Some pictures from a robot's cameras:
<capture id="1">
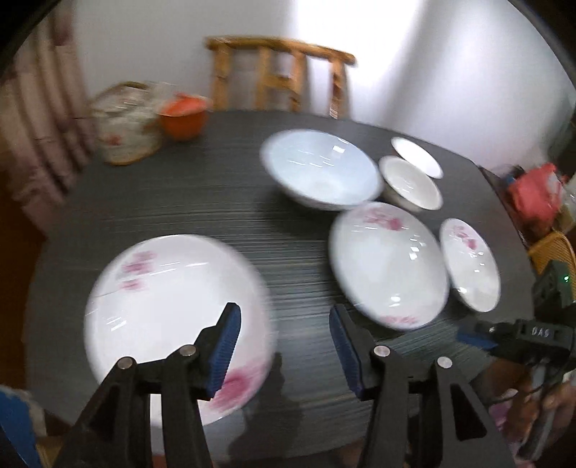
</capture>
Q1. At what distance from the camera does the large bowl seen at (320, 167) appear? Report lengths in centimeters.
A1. Looking through the camera, the large bowl seen at (320, 167) is about 30.5 cm away.

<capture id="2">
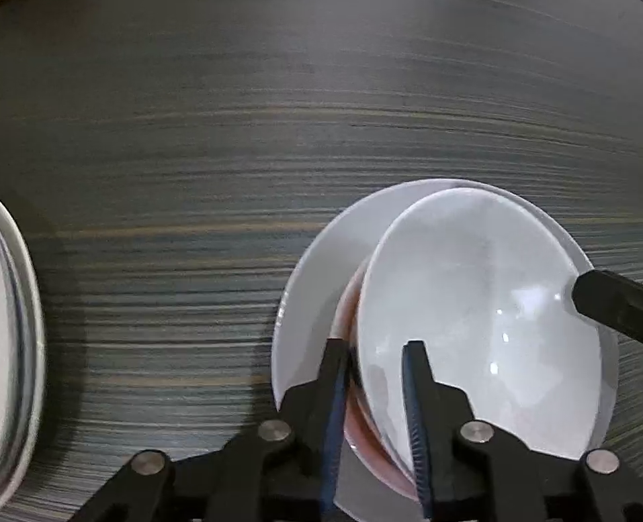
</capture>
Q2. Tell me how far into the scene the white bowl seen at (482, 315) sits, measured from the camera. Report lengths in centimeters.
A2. Measured from the camera, the white bowl seen at (482, 315) is 14.3 cm away.

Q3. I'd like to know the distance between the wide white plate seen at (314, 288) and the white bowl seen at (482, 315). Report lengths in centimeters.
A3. The actual distance between the wide white plate seen at (314, 288) and the white bowl seen at (482, 315) is close to 6.2 cm.

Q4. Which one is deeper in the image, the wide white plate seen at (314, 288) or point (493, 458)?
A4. Out of point (493, 458) and the wide white plate seen at (314, 288), the one further from the camera is the wide white plate seen at (314, 288).

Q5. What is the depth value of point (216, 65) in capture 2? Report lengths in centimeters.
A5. Point (216, 65) in capture 2 sits 24.0 cm from the camera.

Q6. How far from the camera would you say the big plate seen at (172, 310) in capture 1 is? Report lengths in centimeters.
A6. From where the picture was taken, the big plate seen at (172, 310) in capture 1 is about 18.3 cm away.

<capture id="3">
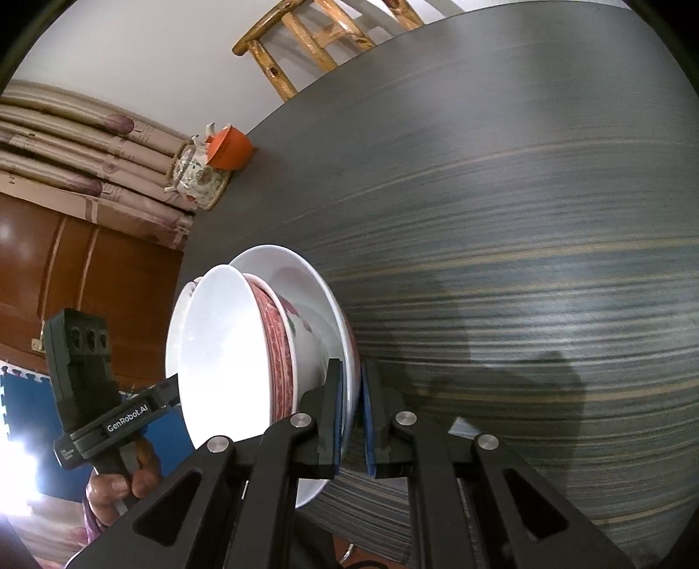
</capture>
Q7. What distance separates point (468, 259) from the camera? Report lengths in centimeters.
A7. From the viewpoint of this photo, point (468, 259) is 14.8 cm away.

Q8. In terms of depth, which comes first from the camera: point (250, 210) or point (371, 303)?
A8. Measured from the camera, the closer of point (250, 210) and point (371, 303) is point (371, 303).

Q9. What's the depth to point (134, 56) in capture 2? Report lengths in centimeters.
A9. Relative to the camera, point (134, 56) in capture 2 sits at a depth of 23.6 cm.

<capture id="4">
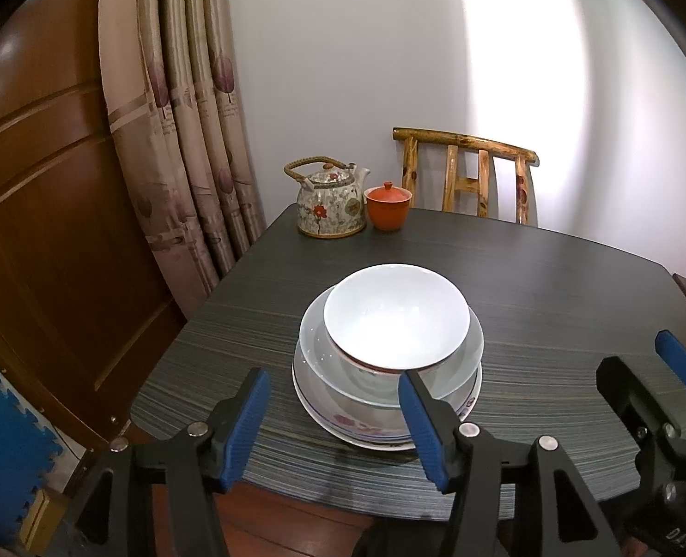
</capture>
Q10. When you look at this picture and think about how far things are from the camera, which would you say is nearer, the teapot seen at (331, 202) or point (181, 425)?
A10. Of the two, the teapot seen at (331, 202) and point (181, 425), the one nearest the camera is point (181, 425).

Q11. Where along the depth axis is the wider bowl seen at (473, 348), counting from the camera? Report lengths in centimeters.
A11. The wider bowl seen at (473, 348) is at a depth of 20.2 cm.

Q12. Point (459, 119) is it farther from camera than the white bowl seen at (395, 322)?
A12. yes

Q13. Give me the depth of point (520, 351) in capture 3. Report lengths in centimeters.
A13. The depth at point (520, 351) in capture 3 is 11.8 cm.

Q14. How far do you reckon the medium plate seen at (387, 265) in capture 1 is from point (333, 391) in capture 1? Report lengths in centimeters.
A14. From the medium plate seen at (387, 265) in capture 1 to point (333, 391) in capture 1 it is 16.2 cm.

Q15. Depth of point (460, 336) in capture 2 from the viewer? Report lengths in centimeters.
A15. Relative to the camera, point (460, 336) in capture 2 sits at a depth of 14.0 cm.

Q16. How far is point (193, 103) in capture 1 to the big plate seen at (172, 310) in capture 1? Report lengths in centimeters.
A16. The estimated distance from the big plate seen at (172, 310) in capture 1 to point (193, 103) in capture 1 is 32.2 cm.

